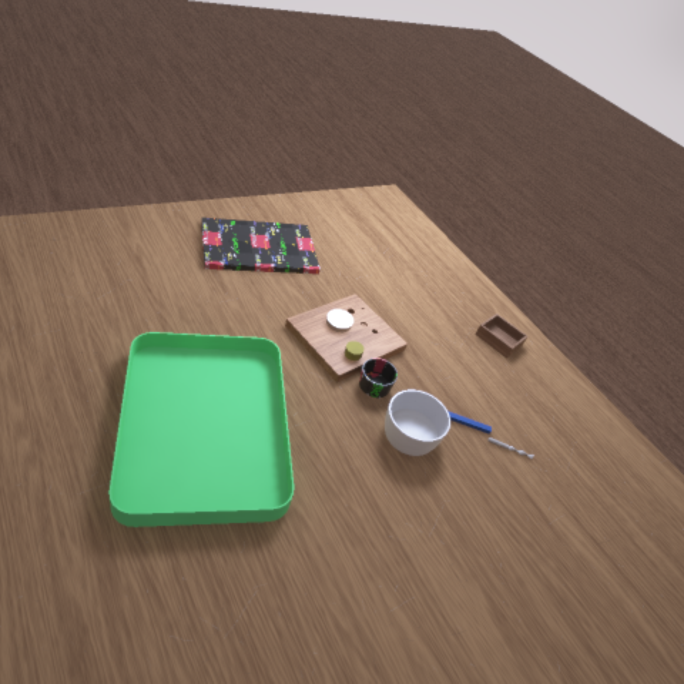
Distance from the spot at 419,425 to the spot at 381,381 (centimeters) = 9
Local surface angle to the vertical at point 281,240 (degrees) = 90
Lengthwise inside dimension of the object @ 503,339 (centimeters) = 6
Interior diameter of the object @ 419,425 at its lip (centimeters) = 8
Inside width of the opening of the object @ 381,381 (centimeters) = 5
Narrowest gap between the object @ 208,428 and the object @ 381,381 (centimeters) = 12
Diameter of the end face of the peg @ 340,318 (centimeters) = 4
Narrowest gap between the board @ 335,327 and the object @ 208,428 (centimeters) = 5
